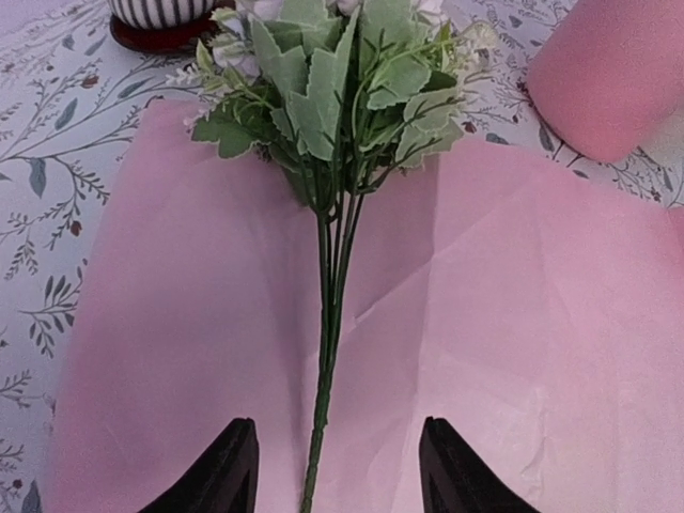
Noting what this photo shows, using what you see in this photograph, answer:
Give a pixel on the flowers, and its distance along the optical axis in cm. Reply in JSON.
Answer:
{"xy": [337, 118], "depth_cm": 14.7}

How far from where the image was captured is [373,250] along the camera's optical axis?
7.76 inches

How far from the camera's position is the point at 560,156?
0.256 metres

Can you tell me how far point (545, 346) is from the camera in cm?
19.1

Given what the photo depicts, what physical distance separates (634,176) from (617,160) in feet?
0.150

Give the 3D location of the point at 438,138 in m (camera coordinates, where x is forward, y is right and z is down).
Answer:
(0.183, 0.053, -0.060)

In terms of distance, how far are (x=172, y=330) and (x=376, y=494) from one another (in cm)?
13.2

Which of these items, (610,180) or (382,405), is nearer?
(382,405)

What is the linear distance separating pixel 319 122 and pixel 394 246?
3.31 inches

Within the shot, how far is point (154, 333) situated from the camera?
16.8cm

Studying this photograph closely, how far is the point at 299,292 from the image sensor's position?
0.187 meters

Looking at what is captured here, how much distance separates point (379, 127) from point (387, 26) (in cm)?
4.7

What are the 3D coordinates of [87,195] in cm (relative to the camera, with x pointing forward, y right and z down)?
(18.8, -15.7, -3.5)

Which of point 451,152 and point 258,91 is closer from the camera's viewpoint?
point 258,91

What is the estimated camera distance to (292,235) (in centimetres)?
19.7

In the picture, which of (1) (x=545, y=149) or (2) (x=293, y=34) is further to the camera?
(1) (x=545, y=149)

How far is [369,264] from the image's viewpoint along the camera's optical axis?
194mm

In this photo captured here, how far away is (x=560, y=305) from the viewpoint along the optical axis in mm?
202
